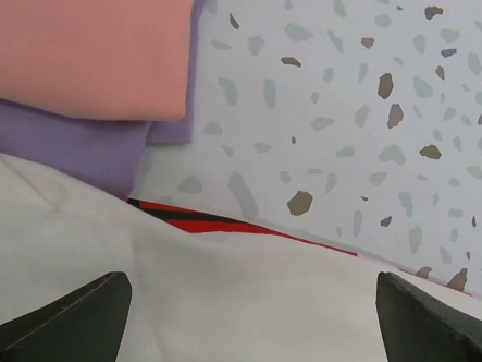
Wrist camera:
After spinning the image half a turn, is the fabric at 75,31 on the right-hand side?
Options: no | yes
yes
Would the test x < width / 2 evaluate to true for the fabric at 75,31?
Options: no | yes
yes
